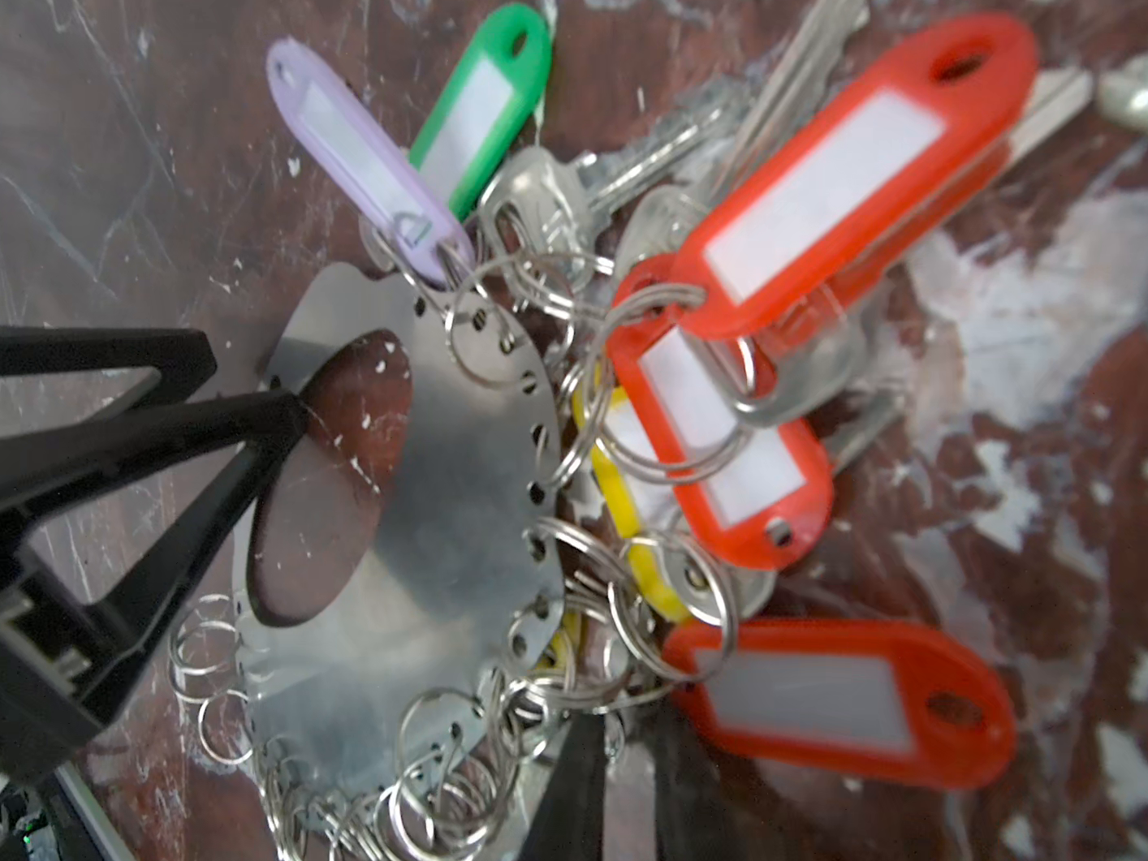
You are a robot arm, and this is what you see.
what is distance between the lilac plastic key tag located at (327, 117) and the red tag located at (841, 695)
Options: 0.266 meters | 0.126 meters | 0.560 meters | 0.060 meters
0.126 meters
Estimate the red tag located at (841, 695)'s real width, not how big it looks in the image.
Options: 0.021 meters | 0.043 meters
0.021 meters
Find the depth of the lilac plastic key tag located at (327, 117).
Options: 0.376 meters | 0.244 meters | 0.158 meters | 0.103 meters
0.103 meters
